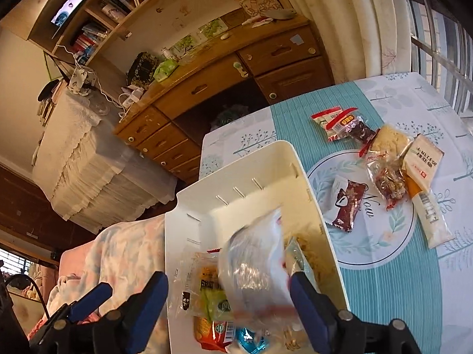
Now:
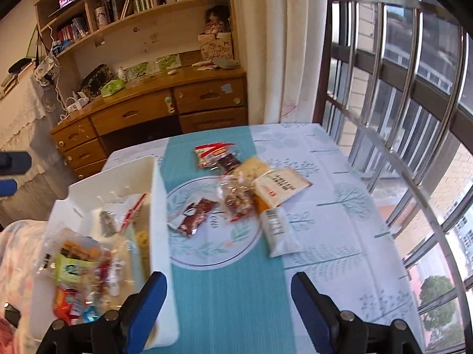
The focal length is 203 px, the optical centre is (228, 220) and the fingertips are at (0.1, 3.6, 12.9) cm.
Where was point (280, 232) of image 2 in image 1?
[435, 219]
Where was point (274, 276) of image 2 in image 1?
[431, 267]
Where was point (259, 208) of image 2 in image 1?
[411, 190]
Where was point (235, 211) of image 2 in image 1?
[390, 196]
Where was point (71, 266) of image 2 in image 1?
[224, 302]
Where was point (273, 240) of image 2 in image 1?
[430, 228]
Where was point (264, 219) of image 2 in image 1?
[417, 203]
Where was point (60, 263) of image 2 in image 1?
[207, 301]
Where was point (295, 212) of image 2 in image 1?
[439, 190]
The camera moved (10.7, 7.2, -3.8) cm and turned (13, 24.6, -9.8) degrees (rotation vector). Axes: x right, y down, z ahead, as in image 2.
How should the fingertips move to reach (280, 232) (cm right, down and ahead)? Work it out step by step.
In image 1: (435, 219)
Lens distortion: too large to triangulate
Depth ≈ 30.0 cm
Right of the camera = (x - centre x) * depth / focal length = (280 - 228) * 30.0 / 203 = 7.7 cm
Down from the camera = (y - centre y) * depth / focal length = (232 - 220) * 30.0 / 203 = 1.8 cm
From the fingertips = (right, down, depth) - fingertips = (7.7, 1.8, 30.0) - (0.1, 3.6, 12.9) = (7.6, -1.8, 17.1) cm
Between the fingers? no
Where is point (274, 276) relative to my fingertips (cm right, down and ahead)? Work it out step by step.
In image 1: (431, 267)
Lens distortion: too large to triangulate
Depth ≈ 28.1 cm
Right of the camera ≈ 6.6 cm
Down from the camera ≈ 8.1 cm
From the fingertips = (right, down, depth) - fingertips = (6.6, 8.1, 28.1) - (0.1, 3.6, 12.9) = (6.5, 4.5, 15.2) cm
Between the fingers? no
